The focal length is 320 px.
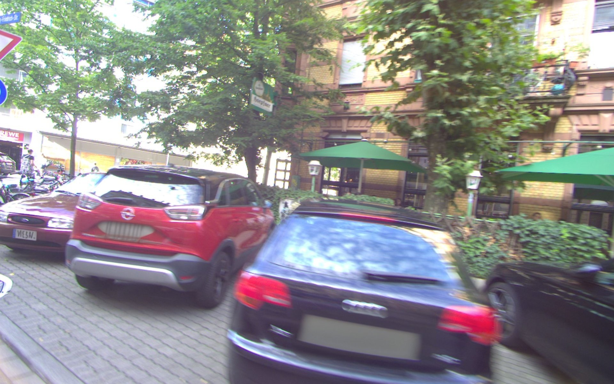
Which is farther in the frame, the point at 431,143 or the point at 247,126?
the point at 247,126

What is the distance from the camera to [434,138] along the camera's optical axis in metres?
7.85

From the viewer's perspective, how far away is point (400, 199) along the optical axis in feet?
35.3

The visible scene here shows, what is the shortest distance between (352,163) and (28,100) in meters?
11.6

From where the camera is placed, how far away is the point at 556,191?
9.03 meters

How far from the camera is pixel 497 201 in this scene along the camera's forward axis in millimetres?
9970

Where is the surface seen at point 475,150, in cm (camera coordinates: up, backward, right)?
(118, -768, 406)

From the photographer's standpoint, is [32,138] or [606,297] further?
[32,138]

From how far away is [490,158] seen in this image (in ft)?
22.2

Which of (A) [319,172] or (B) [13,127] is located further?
(B) [13,127]

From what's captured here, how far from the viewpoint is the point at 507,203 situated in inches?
386

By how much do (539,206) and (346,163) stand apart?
612 centimetres

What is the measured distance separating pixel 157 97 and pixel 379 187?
7.77 metres

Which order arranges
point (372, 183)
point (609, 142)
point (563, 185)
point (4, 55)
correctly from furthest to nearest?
point (372, 183) → point (563, 185) → point (609, 142) → point (4, 55)

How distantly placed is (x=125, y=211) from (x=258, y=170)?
24.9 feet

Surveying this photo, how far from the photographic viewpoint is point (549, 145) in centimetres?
908

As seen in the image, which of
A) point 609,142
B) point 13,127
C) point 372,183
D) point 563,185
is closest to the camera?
point 609,142

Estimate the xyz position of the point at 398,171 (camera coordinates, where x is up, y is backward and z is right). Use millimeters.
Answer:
(1014, -11379, 3244)

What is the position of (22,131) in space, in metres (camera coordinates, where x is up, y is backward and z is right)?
(5.64, -26.63, -24.11)

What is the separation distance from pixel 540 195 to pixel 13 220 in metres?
12.0

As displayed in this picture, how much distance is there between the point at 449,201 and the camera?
26.2 ft

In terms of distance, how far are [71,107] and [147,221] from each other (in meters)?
11.7

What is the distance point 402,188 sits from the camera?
11.3 metres
